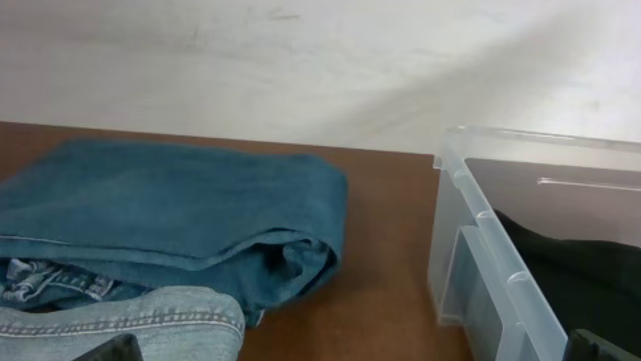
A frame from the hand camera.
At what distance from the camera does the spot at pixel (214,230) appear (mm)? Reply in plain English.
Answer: The z-distance from the camera to the spot at pixel (214,230) is 335 mm.
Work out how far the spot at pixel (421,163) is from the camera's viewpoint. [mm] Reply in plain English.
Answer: Looking through the camera, the spot at pixel (421,163) is about 605 mm away.
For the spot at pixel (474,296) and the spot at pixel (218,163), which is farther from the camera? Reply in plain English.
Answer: As for the spot at pixel (474,296) and the spot at pixel (218,163), the farther away is the spot at pixel (218,163).
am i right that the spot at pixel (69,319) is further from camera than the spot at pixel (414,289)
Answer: Nope.
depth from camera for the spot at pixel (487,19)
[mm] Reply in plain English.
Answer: Relative to the camera, the spot at pixel (487,19) sits at a depth of 555 mm.
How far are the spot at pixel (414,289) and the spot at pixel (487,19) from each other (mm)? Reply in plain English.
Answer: The spot at pixel (414,289) and the spot at pixel (487,19) sit about 385 mm from each other.
